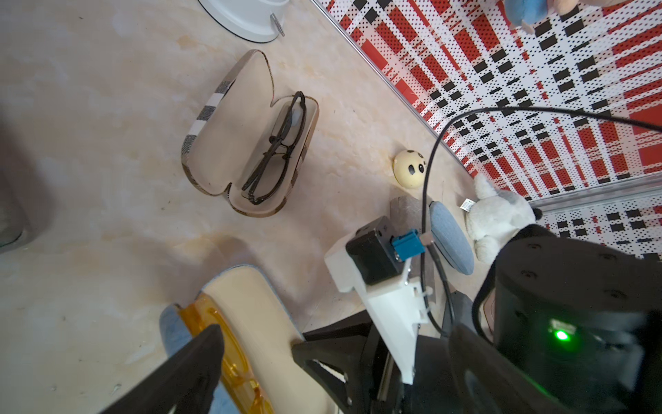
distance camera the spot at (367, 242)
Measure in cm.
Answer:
14.1 cm.
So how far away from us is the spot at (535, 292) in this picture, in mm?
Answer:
104 mm, roughly.
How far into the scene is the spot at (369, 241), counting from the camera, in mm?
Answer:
The spot at (369, 241) sits about 140 mm away.
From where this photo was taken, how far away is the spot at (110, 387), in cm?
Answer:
I'd say 15.9 cm.
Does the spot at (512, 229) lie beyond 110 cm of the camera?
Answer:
Nope.
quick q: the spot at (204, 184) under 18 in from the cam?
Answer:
Yep.
